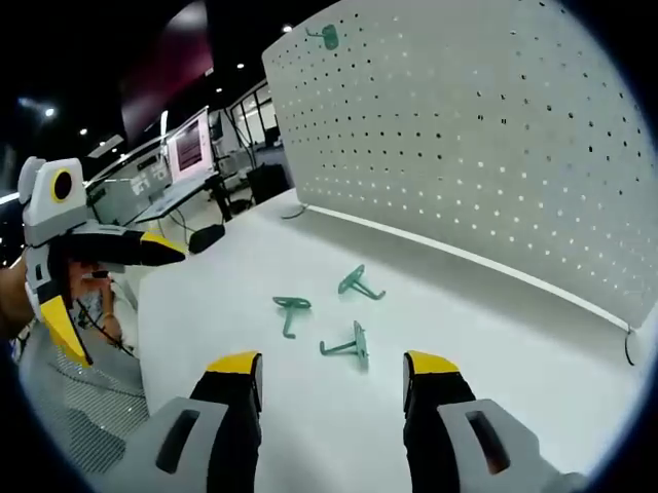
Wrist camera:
[request] Is the spot at pixel (x=467, y=242) further back in the scene than the spot at pixel (x=433, y=138)?
A. No
B. Yes
[reply] B
[request] Is the spot at pixel (x=263, y=292) at less than 160 mm from the camera?
A. No
B. Yes
[reply] A
[request] Tell me the distance between the camera and the spot at pixel (x=469, y=96).
A. 234 mm
B. 140 mm
[reply] B
[request] What distance separates the spot at pixel (x=302, y=372) from the camera?
A. 116 mm
B. 175 mm
[reply] B
[request] Is the spot at pixel (x=454, y=122) nearer the camera than the spot at pixel (x=479, y=99), or is it the reverse?
A. the spot at pixel (x=479, y=99)
B. the spot at pixel (x=454, y=122)
[reply] A
[request] Any idea how far the spot at pixel (x=454, y=122) is from the spot at pixel (x=479, y=99)?
A. 119 mm
B. 42 mm
C. 71 mm
[reply] B
